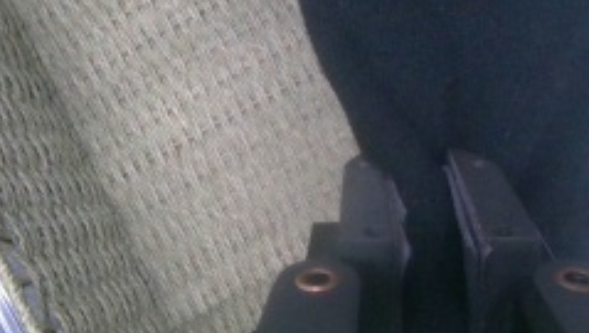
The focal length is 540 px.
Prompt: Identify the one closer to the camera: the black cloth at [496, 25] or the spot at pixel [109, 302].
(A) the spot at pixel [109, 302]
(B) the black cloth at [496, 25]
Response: (B) the black cloth at [496, 25]

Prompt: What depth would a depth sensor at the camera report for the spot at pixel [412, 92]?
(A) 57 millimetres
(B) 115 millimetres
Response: (B) 115 millimetres

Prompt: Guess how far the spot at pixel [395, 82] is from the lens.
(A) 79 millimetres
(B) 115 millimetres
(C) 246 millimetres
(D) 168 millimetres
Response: (B) 115 millimetres

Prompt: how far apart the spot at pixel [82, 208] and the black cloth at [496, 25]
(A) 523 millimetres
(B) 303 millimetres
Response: (B) 303 millimetres

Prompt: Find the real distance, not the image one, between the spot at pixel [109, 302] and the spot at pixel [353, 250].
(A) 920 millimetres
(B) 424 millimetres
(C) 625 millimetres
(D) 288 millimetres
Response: (D) 288 millimetres

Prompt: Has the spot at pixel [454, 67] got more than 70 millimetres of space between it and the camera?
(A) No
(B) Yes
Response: (B) Yes

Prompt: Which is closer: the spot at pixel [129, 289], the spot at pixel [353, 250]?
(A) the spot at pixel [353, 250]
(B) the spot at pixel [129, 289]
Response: (A) the spot at pixel [353, 250]

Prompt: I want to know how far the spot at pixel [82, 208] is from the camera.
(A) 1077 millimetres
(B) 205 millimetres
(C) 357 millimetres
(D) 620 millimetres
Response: (C) 357 millimetres

